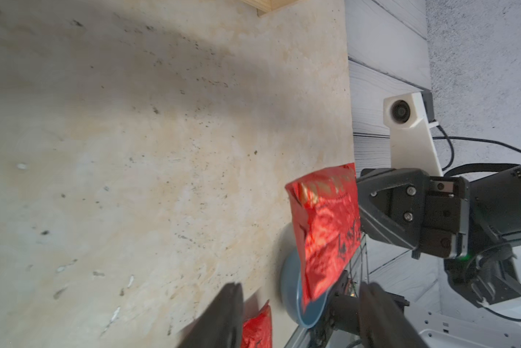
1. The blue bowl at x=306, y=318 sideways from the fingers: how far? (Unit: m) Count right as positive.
+0.018
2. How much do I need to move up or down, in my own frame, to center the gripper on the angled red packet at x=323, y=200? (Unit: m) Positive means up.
+0.011
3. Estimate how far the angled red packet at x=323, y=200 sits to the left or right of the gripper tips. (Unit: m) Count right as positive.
+0.015
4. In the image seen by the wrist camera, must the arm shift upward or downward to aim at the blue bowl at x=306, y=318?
down
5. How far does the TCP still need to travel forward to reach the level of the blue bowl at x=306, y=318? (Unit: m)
0.156
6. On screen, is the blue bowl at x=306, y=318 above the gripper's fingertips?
no
